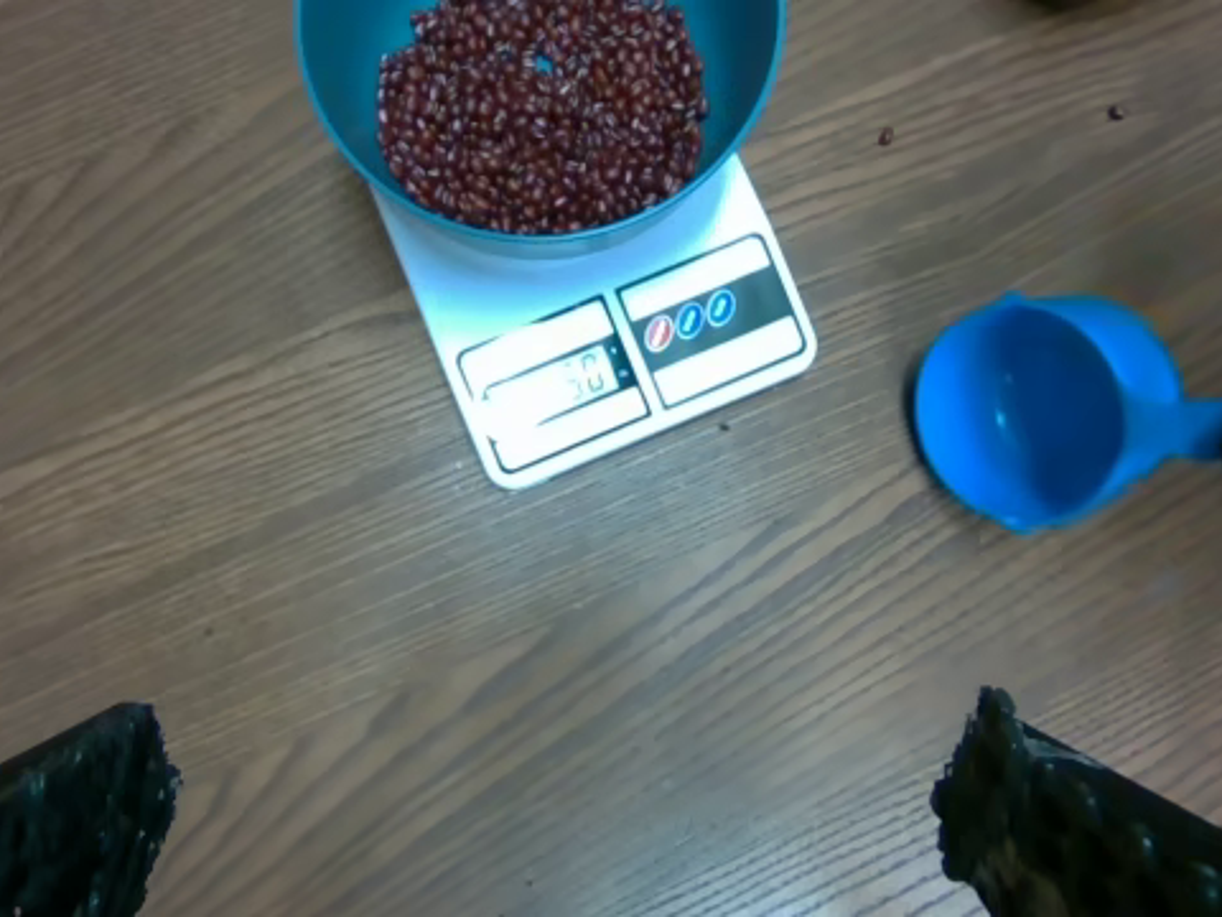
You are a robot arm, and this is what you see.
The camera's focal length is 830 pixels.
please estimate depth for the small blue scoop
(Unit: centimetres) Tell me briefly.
32 cm or so.
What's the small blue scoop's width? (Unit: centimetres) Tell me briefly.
9 cm wide.
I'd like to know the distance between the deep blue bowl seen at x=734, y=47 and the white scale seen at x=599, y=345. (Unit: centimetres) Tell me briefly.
About 13 cm apart.
